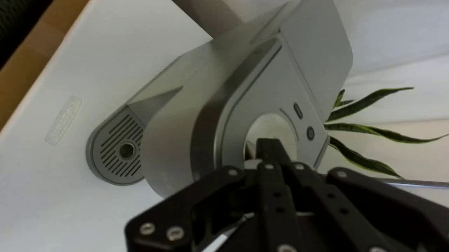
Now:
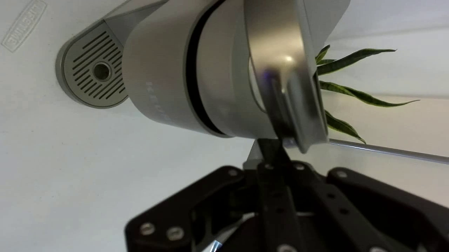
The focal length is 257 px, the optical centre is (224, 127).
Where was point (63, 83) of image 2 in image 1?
[92, 166]
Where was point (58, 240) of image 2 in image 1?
out of view
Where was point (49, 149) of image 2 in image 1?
[83, 231]
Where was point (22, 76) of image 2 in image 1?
[58, 166]
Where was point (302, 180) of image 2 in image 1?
on the gripper
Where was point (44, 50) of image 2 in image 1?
[77, 140]
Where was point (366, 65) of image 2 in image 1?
[388, 98]
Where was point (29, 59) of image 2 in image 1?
[64, 150]
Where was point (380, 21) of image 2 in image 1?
[391, 55]
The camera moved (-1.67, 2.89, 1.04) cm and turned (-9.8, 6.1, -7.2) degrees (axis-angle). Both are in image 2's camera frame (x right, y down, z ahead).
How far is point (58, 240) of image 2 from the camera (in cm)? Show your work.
In image 1: out of view, so can't triangulate
Depth by eye ~ 39.9 cm
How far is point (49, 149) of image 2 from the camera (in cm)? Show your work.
In image 1: (83, 231)
Lens distortion: small
Corrected for the turn = (83, 231) rotated by (9.8, -6.1, 7.2) degrees = (43, 168)
Shift in y = 168 - 149 = 19 px
Pixels from centre = 168 - 127 = 41 px
Depth = (focal length * move down - pixels from centre * move ahead) / shift = (257 * 2.89 - 41 * 1.04) / 19 = (742.73 - 42.64) / 19 = 700.09 / 19 = 36.8 cm
